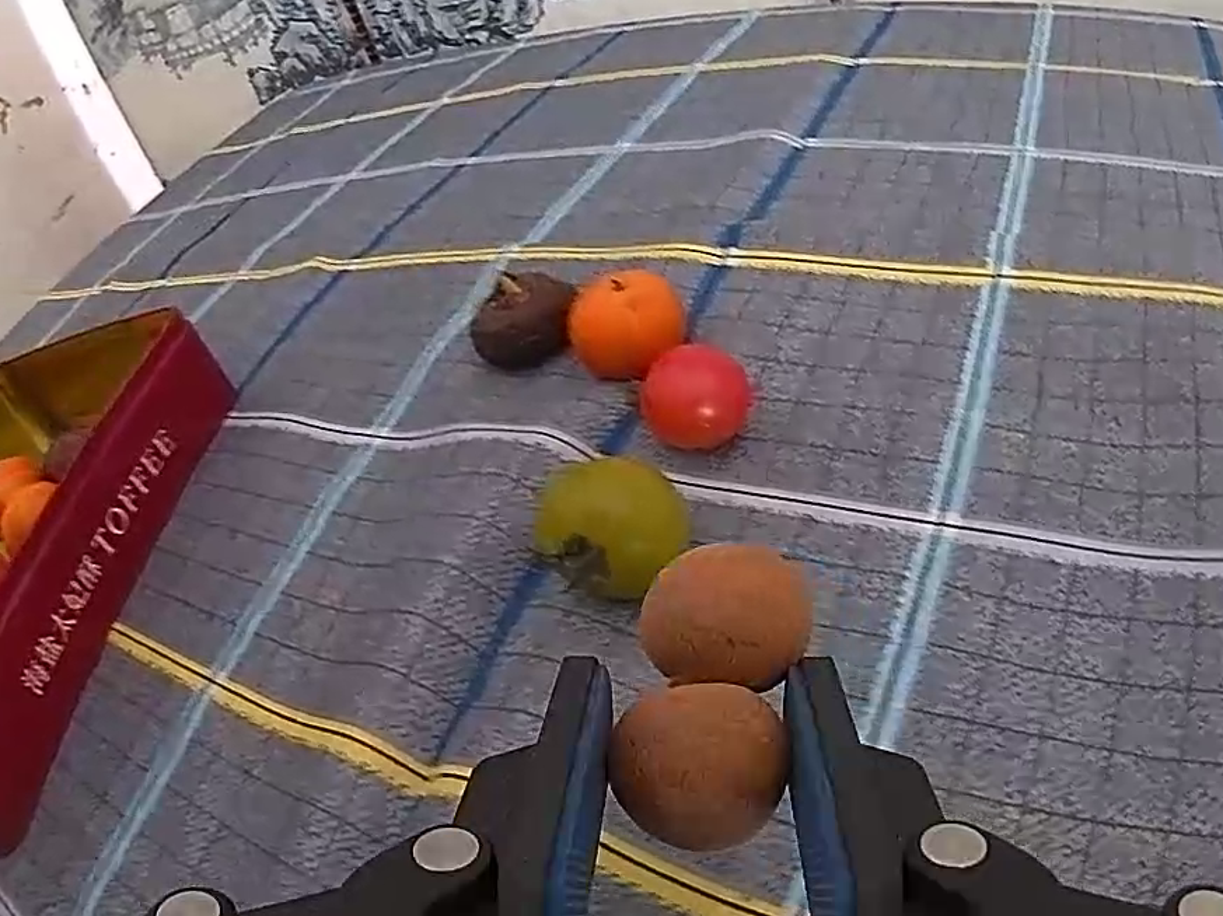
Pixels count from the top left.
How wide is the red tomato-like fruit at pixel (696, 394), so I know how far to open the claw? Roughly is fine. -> 3 centimeters
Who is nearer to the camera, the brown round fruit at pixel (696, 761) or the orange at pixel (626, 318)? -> the brown round fruit
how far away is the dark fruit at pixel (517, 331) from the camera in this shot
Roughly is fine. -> 30 centimeters
